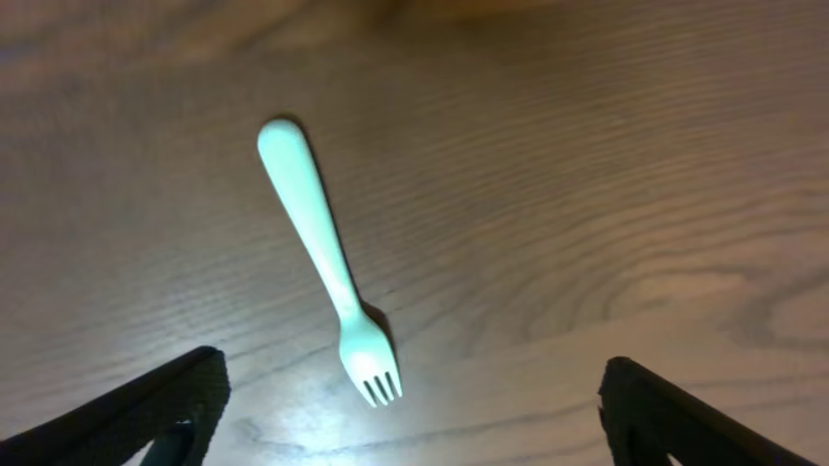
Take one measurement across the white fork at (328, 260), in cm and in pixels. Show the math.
Real size ≈ 16.1 cm
Endpoints: (273, 120), (386, 404)
Size in pixels = √((386 - 273)² + (404 - 120)²) = 306 px
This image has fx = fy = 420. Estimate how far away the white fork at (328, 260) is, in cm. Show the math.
Depth = focal length × real size / size in pixels = 420 × 16.1 / 306 = 22.1 cm
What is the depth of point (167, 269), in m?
0.20
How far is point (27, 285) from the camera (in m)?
0.20
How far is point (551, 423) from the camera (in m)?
0.26
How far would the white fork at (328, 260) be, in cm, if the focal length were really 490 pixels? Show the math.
Depth = focal length × real size / size in pixels = 490 × 16.1 / 306 = 25.8 cm
